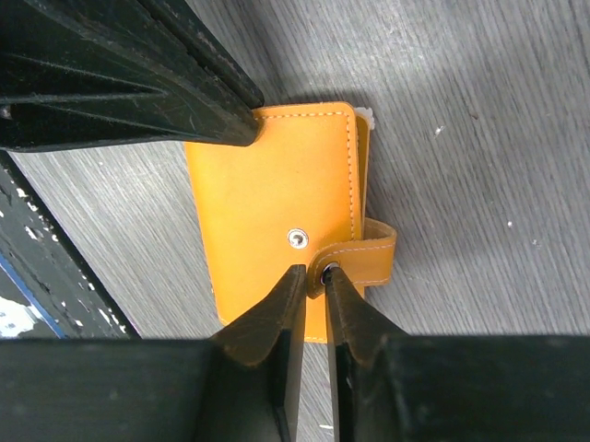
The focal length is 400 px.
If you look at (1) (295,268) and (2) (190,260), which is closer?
(1) (295,268)

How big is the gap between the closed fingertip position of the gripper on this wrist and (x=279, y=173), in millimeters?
40

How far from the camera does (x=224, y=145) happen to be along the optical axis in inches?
6.07

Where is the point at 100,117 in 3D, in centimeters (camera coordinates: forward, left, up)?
(12.8, 6.1, 3.2)

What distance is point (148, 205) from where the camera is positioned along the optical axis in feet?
0.678

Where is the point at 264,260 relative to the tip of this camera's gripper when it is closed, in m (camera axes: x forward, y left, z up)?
(0.022, 0.020, 0.003)

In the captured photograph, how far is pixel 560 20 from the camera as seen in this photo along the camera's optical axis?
113mm

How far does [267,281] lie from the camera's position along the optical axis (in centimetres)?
17.4

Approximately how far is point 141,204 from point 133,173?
17 millimetres

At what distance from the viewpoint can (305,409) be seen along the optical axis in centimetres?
23.5

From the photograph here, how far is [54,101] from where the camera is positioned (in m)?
0.111

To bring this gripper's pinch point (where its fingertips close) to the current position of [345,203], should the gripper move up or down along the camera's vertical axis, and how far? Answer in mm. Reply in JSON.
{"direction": "up", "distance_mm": 26}

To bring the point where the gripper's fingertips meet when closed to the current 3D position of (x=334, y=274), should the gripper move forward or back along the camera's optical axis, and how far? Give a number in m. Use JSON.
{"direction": "back", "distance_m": 0.020}

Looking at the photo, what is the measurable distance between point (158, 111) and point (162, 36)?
0.027 meters

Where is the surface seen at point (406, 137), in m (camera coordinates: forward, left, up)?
(0.144, -0.041, 0.031)

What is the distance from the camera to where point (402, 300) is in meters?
0.176

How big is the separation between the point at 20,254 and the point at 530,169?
293mm

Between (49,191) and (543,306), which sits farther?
(49,191)

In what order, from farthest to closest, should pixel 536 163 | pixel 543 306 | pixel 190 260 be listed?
pixel 190 260, pixel 543 306, pixel 536 163

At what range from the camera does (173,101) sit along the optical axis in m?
0.123

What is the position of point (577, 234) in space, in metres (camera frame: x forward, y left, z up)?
(0.136, -0.102, -0.005)

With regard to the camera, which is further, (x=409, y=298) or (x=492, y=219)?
(x=409, y=298)

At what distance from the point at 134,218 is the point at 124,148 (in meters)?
0.038

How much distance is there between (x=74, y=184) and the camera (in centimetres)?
22.0

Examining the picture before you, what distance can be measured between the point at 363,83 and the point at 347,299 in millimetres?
80

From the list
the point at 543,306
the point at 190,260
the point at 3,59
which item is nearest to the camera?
the point at 3,59

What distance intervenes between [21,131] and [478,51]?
141 mm
